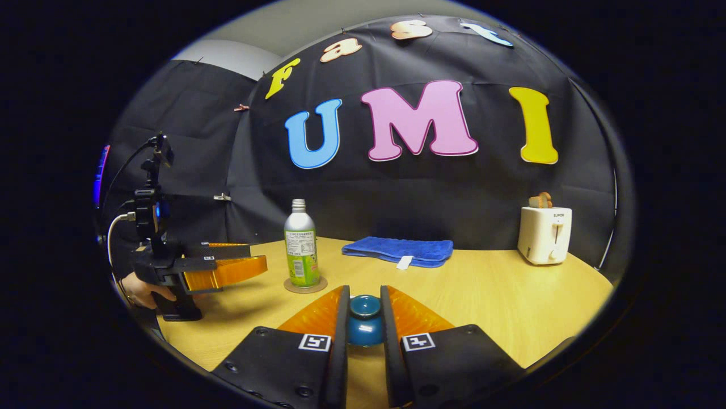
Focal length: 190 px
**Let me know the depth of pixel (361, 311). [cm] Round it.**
10 centimetres.

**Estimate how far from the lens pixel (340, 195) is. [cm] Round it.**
76 centimetres.

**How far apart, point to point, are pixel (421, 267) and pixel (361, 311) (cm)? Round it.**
41 centimetres.

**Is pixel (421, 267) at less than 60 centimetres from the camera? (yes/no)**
Yes.

